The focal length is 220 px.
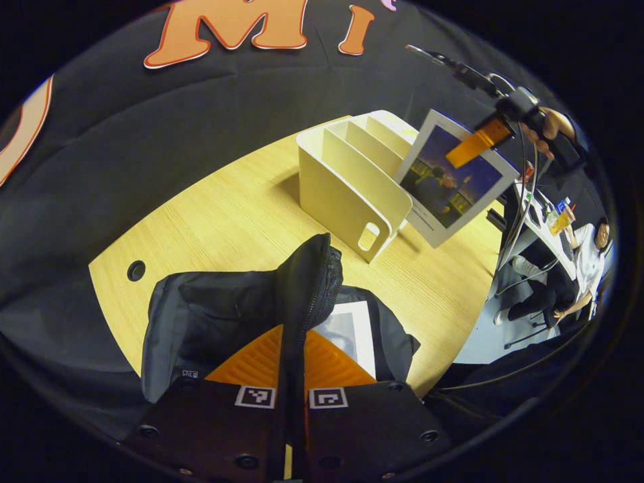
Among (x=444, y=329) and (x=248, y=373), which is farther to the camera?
(x=444, y=329)

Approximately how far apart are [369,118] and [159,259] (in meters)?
0.639

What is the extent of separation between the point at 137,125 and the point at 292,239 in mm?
429

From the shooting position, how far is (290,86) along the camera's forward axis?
16.91 inches

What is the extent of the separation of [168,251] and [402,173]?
0.518 m

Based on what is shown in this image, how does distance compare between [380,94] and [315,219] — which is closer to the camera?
[315,219]

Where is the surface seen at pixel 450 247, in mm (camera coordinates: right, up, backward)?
(334, -16, -484)

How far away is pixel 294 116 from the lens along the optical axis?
55.5cm

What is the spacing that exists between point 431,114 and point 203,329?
0.517 meters

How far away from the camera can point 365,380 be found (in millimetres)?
79

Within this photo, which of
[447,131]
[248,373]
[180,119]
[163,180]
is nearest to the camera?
[248,373]

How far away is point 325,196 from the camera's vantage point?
0.387 meters

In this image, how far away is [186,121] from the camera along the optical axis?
316 mm

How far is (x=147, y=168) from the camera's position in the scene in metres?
0.332

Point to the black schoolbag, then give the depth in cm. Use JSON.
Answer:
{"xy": [211, 315], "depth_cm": 28.8}

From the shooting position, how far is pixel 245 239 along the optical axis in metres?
0.434

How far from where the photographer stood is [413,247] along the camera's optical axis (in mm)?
469

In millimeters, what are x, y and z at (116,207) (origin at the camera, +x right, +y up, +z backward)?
(-469, 97, -321)
